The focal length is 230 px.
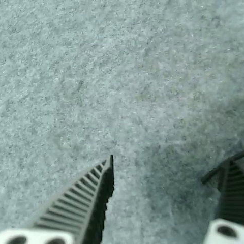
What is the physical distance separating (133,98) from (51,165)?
0.084 meters

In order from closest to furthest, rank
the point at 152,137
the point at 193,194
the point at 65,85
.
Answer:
the point at 193,194
the point at 152,137
the point at 65,85

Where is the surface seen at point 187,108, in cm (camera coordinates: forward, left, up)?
(16.2, -4.7, 0.9)

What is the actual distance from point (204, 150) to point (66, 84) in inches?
5.01

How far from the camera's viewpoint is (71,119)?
0.191 m

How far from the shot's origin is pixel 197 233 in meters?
0.135

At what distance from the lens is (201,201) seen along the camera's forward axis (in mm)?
140

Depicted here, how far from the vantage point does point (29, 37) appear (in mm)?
239

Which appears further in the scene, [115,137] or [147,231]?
[115,137]

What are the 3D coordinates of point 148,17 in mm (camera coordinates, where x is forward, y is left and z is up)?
(198, -23, 91)

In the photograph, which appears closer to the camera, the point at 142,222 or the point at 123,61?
the point at 142,222

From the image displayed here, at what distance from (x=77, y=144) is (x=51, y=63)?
8.6 centimetres

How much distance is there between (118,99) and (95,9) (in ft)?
0.326

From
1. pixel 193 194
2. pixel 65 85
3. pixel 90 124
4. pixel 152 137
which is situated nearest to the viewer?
pixel 193 194

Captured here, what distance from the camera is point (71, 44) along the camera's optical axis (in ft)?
0.709

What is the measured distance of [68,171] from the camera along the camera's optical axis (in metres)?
0.177

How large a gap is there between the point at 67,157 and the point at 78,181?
88 mm

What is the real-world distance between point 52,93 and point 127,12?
0.099 metres

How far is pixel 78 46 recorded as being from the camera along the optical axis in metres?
0.213

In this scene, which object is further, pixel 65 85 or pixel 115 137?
pixel 65 85

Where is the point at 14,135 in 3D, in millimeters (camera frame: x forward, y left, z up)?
(204, 92, -11)

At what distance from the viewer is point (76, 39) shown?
0.216 m

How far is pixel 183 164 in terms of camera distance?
0.150 m
